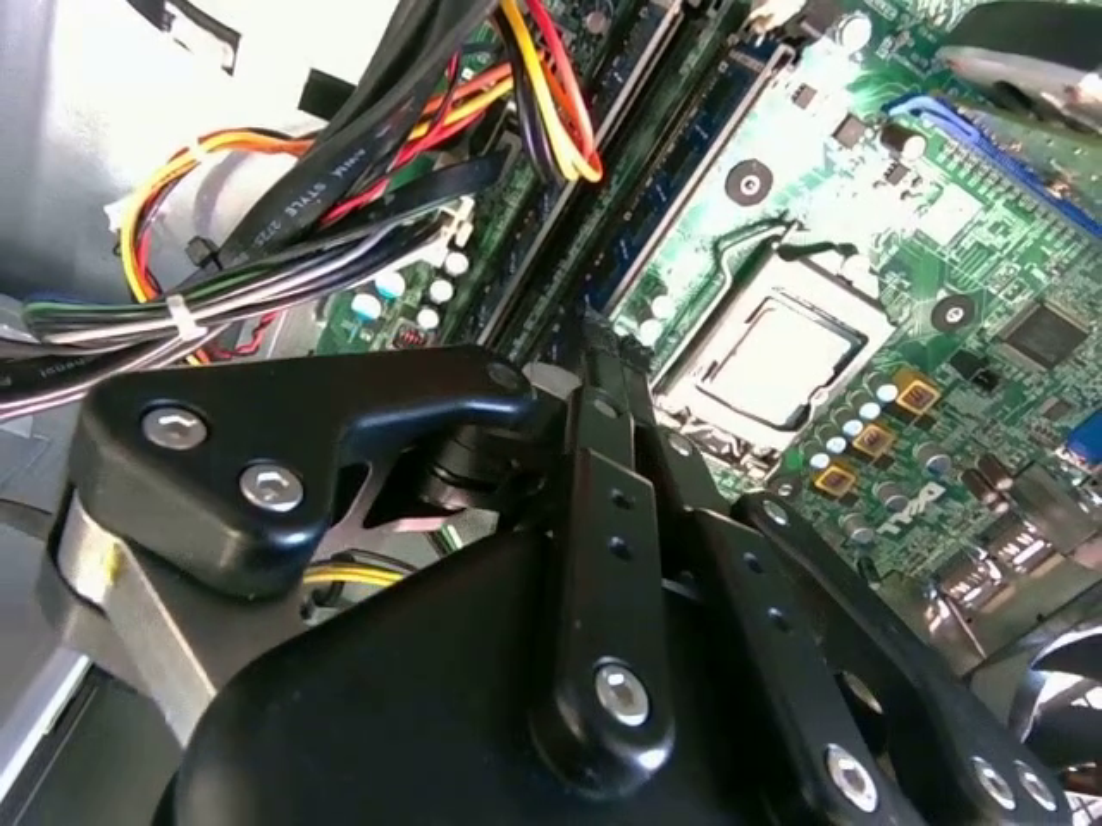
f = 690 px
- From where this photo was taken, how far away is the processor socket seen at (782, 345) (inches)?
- About 7.6 in.
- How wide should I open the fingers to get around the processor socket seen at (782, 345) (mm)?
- My estimate is 55 mm.
